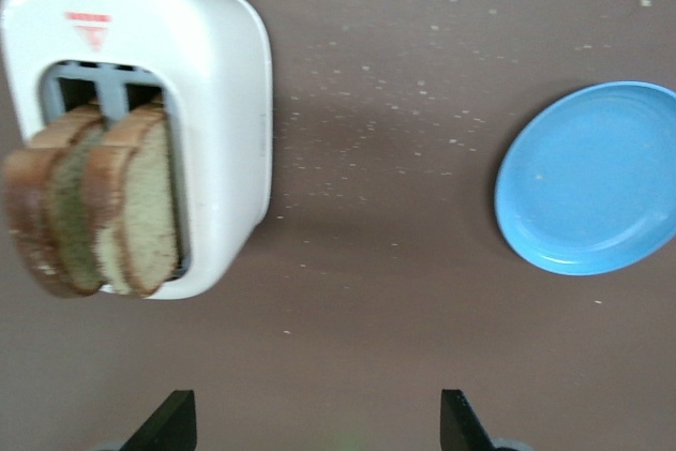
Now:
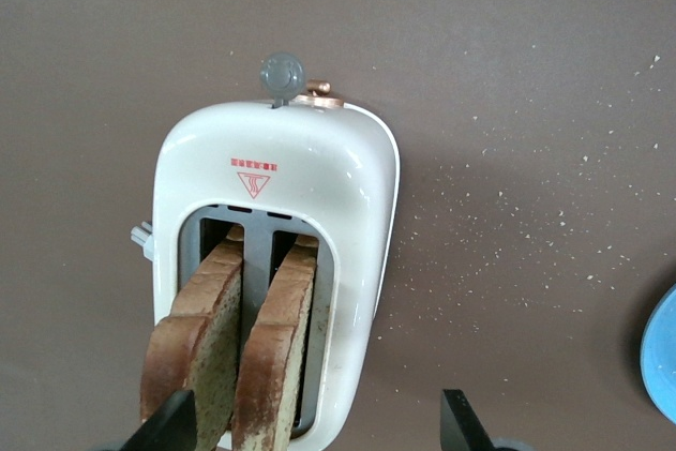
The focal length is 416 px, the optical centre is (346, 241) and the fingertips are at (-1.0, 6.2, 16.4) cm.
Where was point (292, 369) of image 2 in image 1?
[147, 194]
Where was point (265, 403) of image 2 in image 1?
[105, 200]
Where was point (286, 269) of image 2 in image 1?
[135, 114]
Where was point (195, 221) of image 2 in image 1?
[51, 80]
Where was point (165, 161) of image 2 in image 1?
[9, 22]
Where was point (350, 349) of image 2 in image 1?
[211, 188]
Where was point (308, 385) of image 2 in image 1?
[183, 227]
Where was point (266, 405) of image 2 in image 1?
[106, 202]
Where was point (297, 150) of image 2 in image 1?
out of view
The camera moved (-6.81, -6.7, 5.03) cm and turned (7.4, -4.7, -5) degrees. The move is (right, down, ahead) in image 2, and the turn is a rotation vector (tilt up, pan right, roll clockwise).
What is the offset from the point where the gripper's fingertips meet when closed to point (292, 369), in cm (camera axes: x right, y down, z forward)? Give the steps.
Match in image 1: (147, 194)
Lens distortion: small
Without the rotation = (147, 194) rotated by (-7.4, 4.7, 5) degrees = (191, 234)
Disparity in y = 234 - 369 = -135 px
Pixels from centre = 234 - 241 = -7 px
Depth = (focal length * move down - pixels from centre * move ahead) / disparity = (416 * (-6.7) - (-7) * 5.03) / (-135) = (-2787.2 - (-35.21)) / (-135) = -2751.99 / (-135) = 20.4 cm
Right of the camera = (x - centre x) * depth / focal length = (292 - 346) * 20.4 / 416 = -2.6 cm
Down from the camera = (y - centre y) * depth / focal length = (369 - 241) * 20.4 / 416 = 6.3 cm
Offset = (right, down, depth) - fingertips = (-2.6, 6.3, 20.4) - (-1.0, 6.2, 16.4) = (-1.6, 0.1, 4.0) cm
Between the fingers? no
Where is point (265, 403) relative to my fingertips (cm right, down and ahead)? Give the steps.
Match in image 1: (105, 200)
Lens distortion: small
Without the rotation = (105, 200) rotated by (-7.4, 4.7, 5) degrees = (152, 236)
Disparity in y = 236 - 403 = -167 px
Pixels from centre = 236 - 241 = -5 px
Depth = (focal length * move down - pixels from centre * move ahead) / disparity = (416 * (-6.7) - (-5) * 5.03) / (-167) = (-2787.2 - (-25.15)) / (-167) = -2762.05 / (-167) = 16.5 cm
Right of the camera = (x - centre x) * depth / focal length = (265 - 346) * 16.5 / 416 = -3.2 cm
Down from the camera = (y - centre y) * depth / focal length = (403 - 241) * 16.5 / 416 = 6.4 cm
Offset = (right, down, depth) - fingertips = (-3.2, 6.4, 16.5) - (-1.0, 6.2, 16.4) = (-2.2, 0.2, 0.1) cm
Between the fingers? maybe
